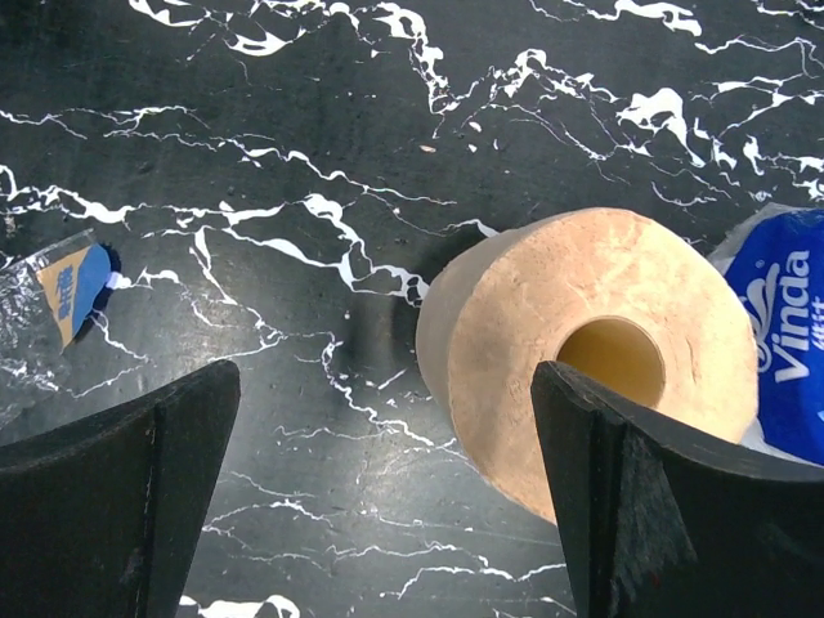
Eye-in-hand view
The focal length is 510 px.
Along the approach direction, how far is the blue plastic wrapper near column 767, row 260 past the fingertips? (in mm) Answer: 71 millimeters.
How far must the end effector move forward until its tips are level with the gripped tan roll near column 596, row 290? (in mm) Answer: 31 millimeters.
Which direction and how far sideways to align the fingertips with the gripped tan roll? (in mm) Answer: Right by 70 millimeters.
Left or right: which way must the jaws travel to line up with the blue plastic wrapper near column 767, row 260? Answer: Right.
